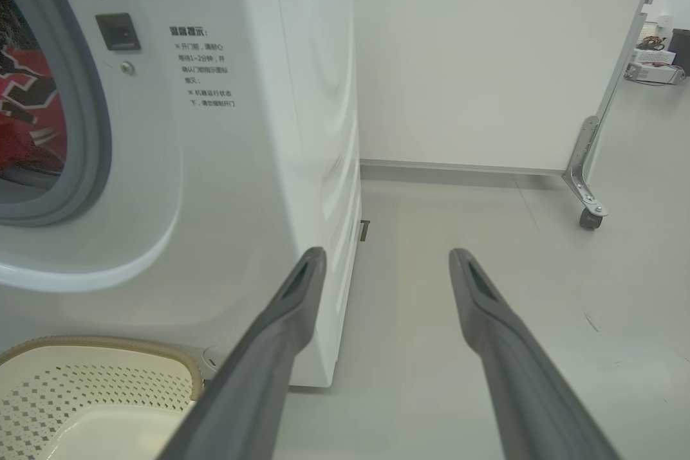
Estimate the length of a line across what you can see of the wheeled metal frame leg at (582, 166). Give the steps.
Real size ≈ 24.0 cm
Endpoints: (580, 132), (587, 228)
Apparent size = √((587 − 580)² + (228 − 132)²) = 96 px
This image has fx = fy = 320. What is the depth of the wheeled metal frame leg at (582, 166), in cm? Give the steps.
Depth = focal length × real size ÷ apparent size = 320 × 24.0 ÷ 96 = 80.0 cm
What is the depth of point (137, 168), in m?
0.245
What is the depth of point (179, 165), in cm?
23.4
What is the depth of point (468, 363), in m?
0.496
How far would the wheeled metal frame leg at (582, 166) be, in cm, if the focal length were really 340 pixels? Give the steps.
Depth = focal length × real size ÷ apparent size = 340 × 24.0 ÷ 96 = 85.0 cm
